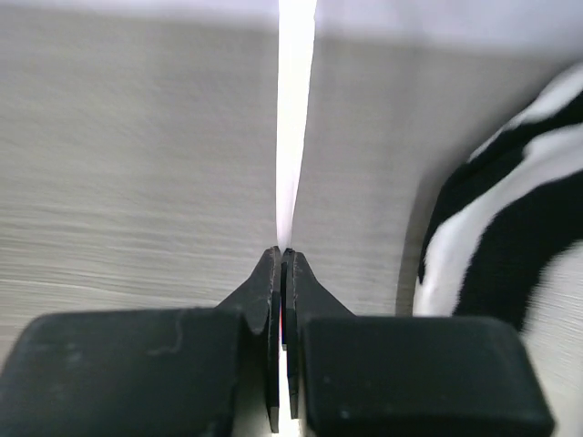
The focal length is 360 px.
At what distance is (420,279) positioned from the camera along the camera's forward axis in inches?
8.94

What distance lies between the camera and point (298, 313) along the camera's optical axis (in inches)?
3.24

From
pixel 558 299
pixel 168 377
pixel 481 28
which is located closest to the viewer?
pixel 168 377

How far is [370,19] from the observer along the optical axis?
0.778 ft

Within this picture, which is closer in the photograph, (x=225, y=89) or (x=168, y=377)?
(x=168, y=377)

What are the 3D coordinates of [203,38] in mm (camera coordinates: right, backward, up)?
(-61, -244, 124)

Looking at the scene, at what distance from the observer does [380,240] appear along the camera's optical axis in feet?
0.823

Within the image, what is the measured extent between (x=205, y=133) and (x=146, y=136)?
0.136 ft

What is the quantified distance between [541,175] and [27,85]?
33.0 centimetres

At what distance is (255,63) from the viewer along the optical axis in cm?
24.5

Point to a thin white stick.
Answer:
[291, 109]

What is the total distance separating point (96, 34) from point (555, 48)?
1.033 feet

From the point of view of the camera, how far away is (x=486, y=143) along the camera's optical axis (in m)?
0.230

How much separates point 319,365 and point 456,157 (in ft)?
0.820

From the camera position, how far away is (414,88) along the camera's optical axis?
0.807ft

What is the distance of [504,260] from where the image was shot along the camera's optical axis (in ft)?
0.611

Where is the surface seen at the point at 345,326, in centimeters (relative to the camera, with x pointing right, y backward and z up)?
(0.5, -3.4, -1.0)

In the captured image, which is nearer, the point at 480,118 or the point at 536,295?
the point at 536,295
